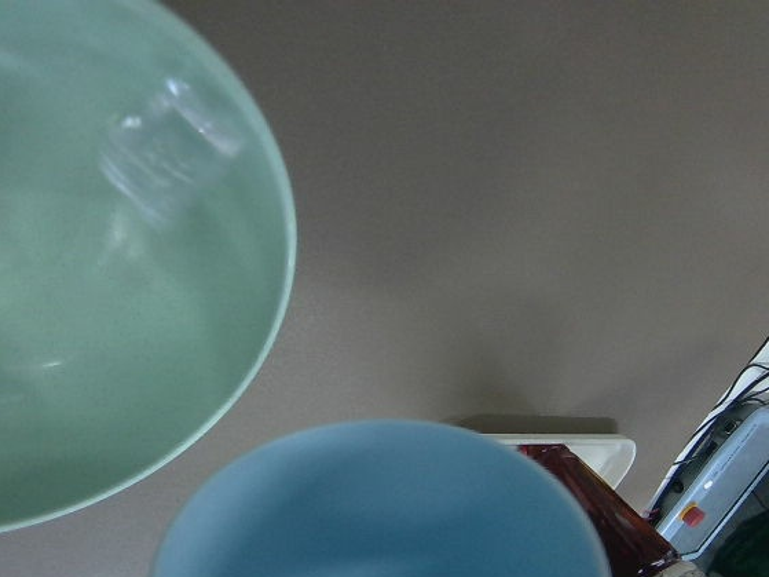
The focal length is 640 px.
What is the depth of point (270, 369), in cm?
25.4
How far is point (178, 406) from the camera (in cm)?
17.7
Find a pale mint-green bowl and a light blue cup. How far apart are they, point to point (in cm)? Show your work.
Pale mint-green bowl: at (91, 216), depth: about 18.4 cm
Light blue cup: at (391, 540), depth: about 17.2 cm
Difference in the image plane: about 12.3 cm
Depth difference = 18.4 - 17.2 = 1.2 cm
Distance = sqrt(difference in the image plane^2 + depth difference^2) = sqrt(12.3^2 + 1.2^2) = 12.4 cm
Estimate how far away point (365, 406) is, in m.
0.296
